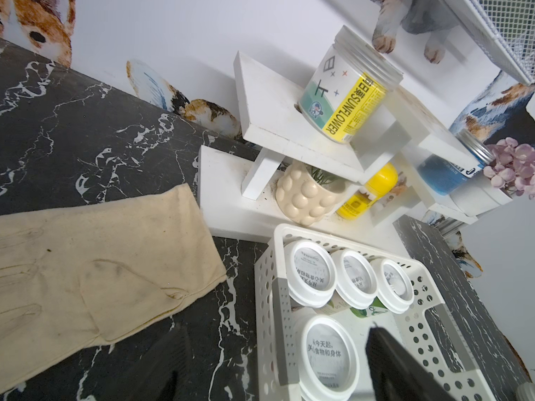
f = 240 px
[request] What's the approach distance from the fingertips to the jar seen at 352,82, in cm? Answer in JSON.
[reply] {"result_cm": 20.5}
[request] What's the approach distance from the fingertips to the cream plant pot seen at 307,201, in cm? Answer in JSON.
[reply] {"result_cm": 25.7}
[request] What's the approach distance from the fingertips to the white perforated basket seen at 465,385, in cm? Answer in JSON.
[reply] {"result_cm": 12.2}
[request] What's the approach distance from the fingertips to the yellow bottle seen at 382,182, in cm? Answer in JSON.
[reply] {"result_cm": 32.7}
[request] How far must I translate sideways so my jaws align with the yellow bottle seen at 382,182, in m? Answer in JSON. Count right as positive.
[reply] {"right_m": 0.180}
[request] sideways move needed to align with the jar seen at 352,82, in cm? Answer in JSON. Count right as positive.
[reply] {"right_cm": 7.3}
